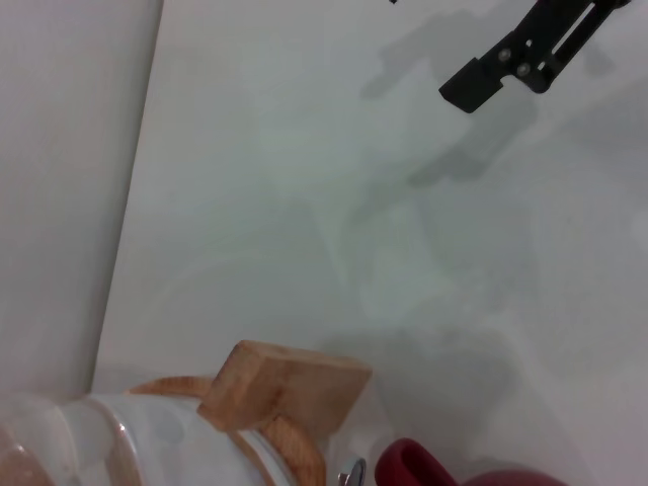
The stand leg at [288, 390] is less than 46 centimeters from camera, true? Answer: Yes
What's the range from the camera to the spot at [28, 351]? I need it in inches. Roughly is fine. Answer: 16 inches
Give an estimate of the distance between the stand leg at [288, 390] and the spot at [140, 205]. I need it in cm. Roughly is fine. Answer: 26 centimeters
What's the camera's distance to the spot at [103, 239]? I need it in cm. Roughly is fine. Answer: 44 centimeters
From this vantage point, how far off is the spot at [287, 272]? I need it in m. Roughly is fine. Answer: 0.38 meters
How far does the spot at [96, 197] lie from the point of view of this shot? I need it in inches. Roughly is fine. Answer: 17 inches
